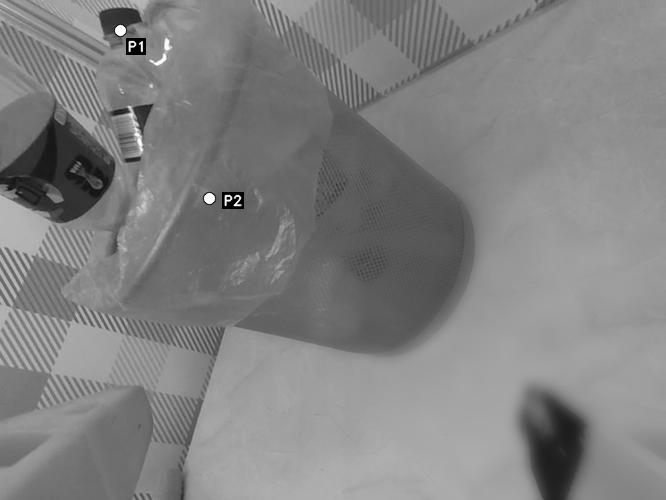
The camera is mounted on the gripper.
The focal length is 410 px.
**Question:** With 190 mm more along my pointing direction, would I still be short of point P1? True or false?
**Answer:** True.

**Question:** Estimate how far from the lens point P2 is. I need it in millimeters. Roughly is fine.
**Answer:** Approximately 239 mm.

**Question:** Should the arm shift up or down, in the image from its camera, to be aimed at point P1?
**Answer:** Move up in the image.

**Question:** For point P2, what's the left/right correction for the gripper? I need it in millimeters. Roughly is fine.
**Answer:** Probably 72 mm to the left.

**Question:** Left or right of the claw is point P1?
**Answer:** Going by the photo, left.

